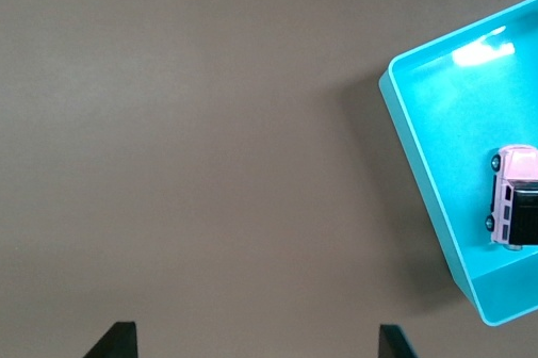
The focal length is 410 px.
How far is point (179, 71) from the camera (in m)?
0.522
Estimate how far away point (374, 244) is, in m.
0.549
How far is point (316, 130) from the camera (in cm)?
53.1
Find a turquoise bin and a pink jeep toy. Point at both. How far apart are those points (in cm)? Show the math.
Turquoise bin: pixel (420, 162), depth ≈ 46.4 cm
Pink jeep toy: pixel (519, 195), depth ≈ 48.9 cm
Difference across the image ≈ 13.3 cm
Depth difference = 48.9 - 46.4 = 2.5 cm
Total distance = √(difference across the image² + depth difference²) = √(13.3² + 2.5²) = 13.5 cm
